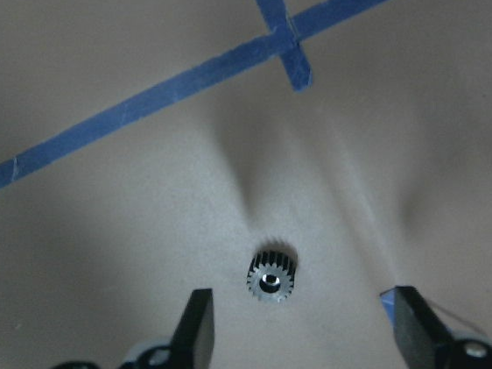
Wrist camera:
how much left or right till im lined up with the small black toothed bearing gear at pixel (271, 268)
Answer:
1.2 centimetres to the left
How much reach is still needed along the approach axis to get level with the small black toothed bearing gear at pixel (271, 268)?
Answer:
2.2 centimetres
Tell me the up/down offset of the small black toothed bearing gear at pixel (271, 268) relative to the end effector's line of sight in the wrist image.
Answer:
0.6 centimetres up
